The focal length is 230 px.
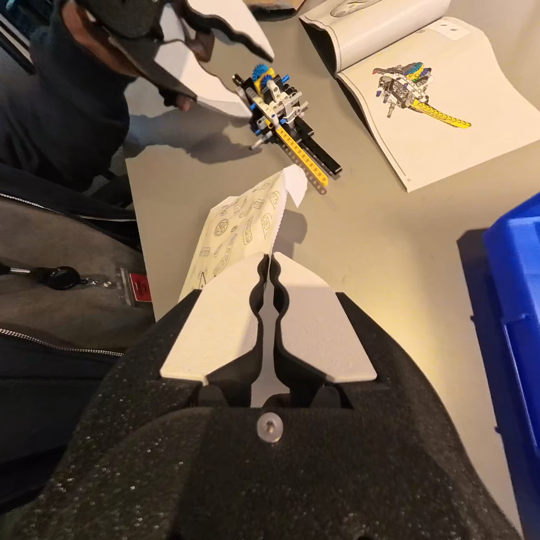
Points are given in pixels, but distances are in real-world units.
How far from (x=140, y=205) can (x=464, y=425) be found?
43.3 centimetres

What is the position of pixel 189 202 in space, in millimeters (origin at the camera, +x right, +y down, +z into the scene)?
(-111, -93, 310)

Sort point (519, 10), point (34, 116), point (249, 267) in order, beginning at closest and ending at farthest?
point (249, 267), point (519, 10), point (34, 116)

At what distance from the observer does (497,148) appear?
20.9cm

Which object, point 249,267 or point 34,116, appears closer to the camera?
point 249,267

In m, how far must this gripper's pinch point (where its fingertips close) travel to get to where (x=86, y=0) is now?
0.239

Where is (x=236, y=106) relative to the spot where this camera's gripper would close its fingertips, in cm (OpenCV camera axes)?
(-3.4, -15.6, 8.4)

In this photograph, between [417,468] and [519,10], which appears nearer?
[417,468]

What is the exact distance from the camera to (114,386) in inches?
2.38

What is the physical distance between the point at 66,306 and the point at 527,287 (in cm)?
37.8

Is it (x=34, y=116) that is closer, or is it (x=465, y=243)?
(x=465, y=243)

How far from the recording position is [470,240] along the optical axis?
196 mm

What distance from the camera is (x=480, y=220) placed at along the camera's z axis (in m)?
0.198

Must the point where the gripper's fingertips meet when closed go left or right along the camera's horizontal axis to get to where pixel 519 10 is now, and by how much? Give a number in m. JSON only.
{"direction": "right", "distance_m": 0.267}

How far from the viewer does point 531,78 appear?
21.8cm

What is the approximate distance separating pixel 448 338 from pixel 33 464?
36.2 cm

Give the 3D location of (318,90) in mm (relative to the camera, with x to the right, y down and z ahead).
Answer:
(64, -236, 297)

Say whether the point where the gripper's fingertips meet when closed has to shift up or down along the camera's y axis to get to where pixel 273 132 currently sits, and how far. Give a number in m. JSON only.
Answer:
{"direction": "up", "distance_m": 0.165}

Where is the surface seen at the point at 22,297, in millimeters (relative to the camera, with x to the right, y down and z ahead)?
(-229, 26, 210)

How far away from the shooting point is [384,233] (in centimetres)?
22.0

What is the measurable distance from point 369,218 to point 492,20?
26.5 cm

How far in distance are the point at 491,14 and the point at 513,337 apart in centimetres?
35.4

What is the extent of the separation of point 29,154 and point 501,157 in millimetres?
558

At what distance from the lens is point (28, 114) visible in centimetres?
28.8

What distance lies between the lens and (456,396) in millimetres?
169

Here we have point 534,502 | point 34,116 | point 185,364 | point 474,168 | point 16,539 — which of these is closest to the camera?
point 16,539

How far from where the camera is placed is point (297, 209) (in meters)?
0.257
